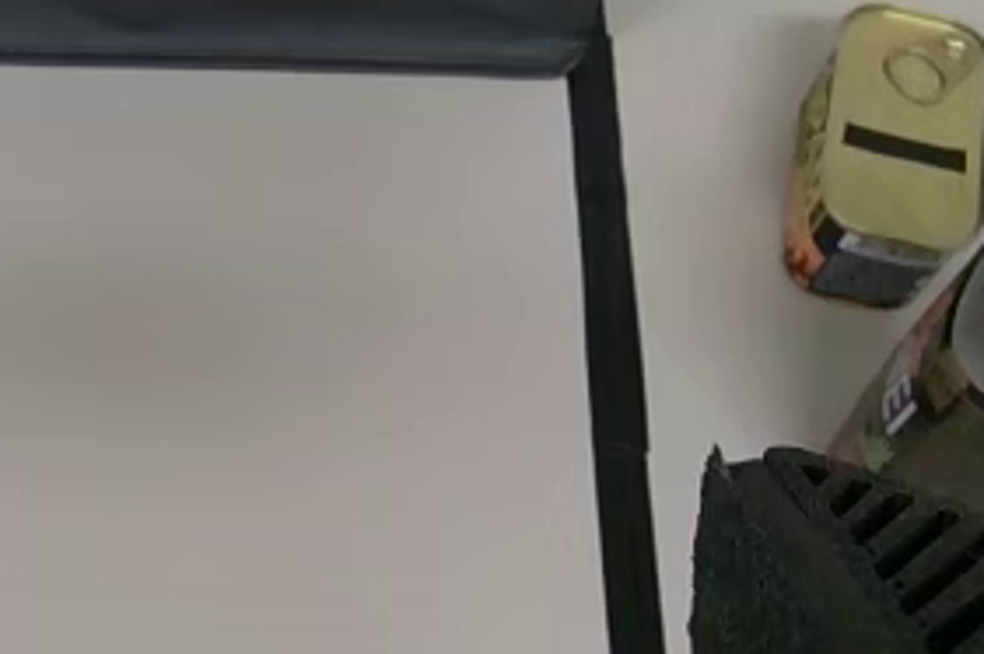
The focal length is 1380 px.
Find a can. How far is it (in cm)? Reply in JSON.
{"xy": [894, 124], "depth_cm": 48.1}
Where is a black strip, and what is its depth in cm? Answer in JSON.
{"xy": [597, 162], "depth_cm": 52.8}
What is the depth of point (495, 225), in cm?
51.6
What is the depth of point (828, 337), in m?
0.497
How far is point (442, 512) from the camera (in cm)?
46.7
